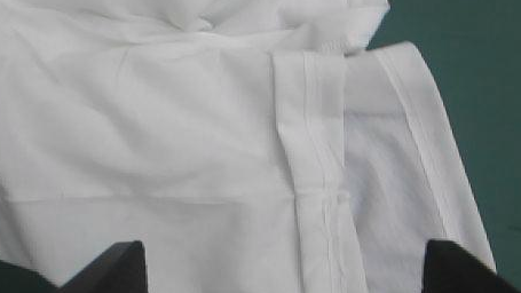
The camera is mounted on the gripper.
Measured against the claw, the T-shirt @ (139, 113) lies left.
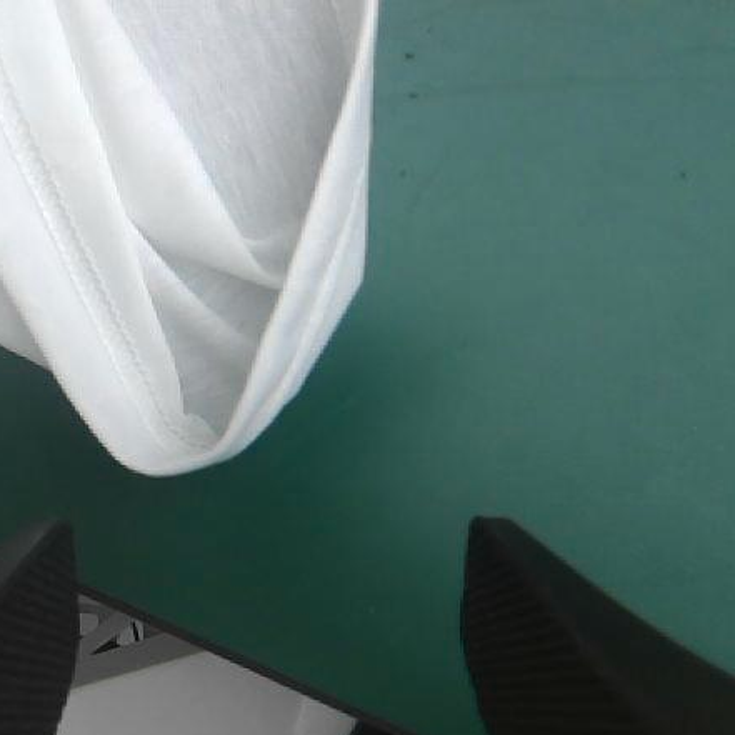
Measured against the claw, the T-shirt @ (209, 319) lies left.
